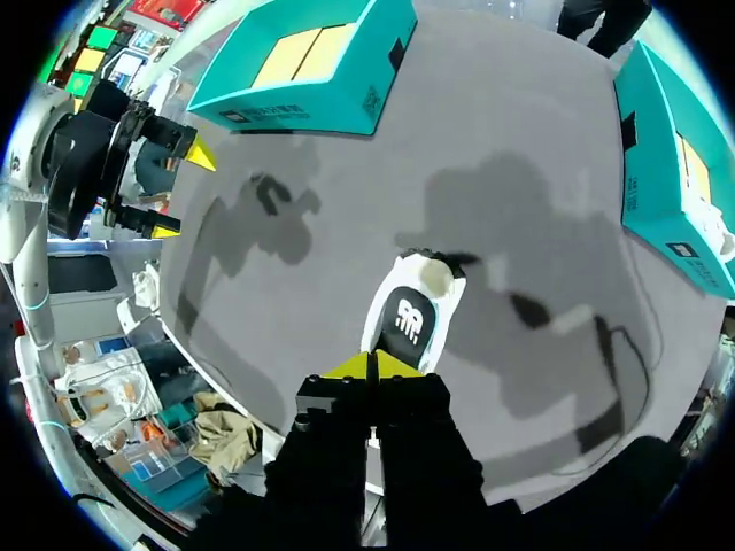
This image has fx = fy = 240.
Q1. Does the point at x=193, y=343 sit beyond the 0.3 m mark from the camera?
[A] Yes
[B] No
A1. [A] Yes

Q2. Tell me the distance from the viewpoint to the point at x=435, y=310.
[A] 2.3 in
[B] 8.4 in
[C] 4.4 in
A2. [B] 8.4 in

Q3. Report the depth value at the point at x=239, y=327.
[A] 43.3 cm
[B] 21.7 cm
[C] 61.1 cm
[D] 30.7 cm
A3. [A] 43.3 cm

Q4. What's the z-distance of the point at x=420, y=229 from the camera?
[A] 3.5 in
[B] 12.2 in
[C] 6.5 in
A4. [B] 12.2 in

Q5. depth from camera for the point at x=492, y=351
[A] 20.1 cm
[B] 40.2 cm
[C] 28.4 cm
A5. [C] 28.4 cm

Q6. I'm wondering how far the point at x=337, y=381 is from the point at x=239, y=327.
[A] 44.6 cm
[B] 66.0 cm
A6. [A] 44.6 cm

